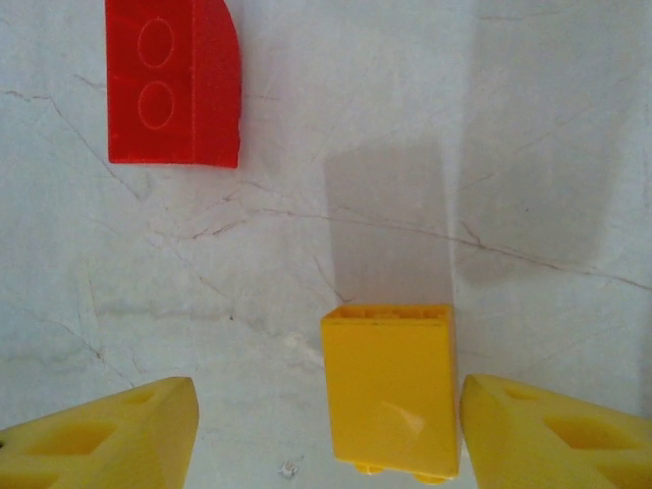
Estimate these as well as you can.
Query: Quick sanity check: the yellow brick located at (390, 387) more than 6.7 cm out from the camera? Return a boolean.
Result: true
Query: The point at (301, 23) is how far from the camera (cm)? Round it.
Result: 11
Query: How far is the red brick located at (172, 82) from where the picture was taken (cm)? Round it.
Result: 10
